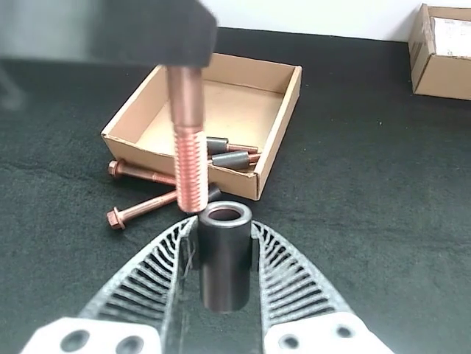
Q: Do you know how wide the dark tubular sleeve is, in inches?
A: 0.8 inches
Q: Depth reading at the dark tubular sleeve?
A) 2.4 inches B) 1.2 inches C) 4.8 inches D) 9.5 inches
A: C
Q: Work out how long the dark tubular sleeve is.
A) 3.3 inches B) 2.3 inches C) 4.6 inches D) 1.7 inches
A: D
